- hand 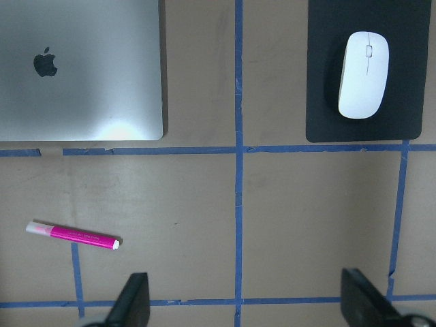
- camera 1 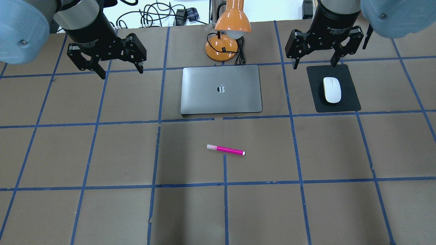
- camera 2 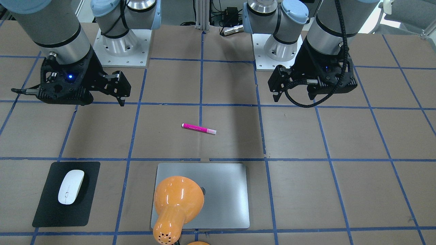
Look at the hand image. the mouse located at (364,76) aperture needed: 0.060m
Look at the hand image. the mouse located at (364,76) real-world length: 0.113m
